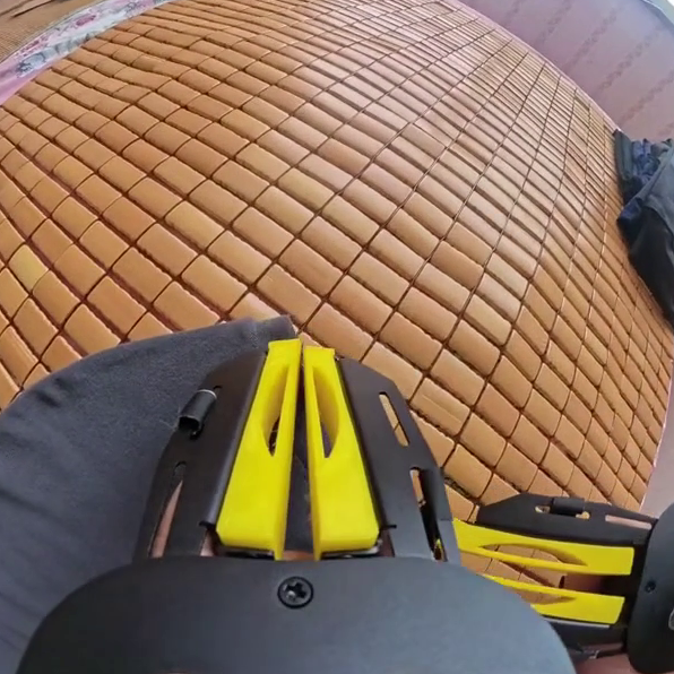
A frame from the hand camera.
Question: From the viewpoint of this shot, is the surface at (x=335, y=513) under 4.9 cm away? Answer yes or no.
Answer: No

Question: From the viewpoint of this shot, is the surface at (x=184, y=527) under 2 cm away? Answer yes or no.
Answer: No

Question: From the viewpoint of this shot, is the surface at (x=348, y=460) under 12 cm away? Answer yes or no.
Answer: Yes

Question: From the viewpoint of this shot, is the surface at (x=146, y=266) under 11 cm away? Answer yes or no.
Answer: No

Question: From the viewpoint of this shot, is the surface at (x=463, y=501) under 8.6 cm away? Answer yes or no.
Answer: No

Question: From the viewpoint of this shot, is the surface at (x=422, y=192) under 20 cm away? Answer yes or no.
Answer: No

